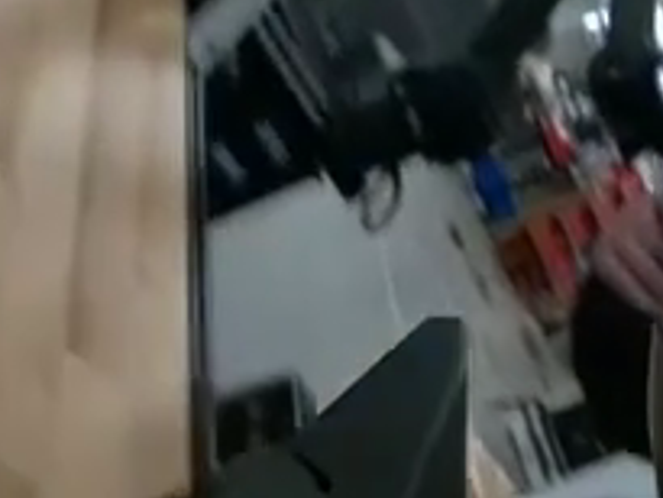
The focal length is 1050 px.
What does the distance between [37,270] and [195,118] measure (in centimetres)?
28.2

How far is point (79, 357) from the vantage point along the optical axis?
0.452 meters

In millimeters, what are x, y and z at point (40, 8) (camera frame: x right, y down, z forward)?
(-146, -123, 550)

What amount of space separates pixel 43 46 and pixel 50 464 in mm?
225

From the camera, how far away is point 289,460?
76mm

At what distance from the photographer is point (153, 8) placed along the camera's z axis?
0.725 m

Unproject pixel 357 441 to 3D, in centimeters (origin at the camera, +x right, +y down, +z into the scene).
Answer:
(0.2, 1.4, 7.8)

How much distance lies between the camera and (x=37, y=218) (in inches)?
18.32

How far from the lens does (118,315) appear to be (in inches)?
19.53

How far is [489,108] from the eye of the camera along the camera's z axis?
934 millimetres

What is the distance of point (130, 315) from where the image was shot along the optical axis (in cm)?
51.0

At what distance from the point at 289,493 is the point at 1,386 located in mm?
345

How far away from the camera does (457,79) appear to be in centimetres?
93.5

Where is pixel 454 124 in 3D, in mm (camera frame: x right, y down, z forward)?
(113, -113, 939)

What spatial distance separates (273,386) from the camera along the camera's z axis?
518mm
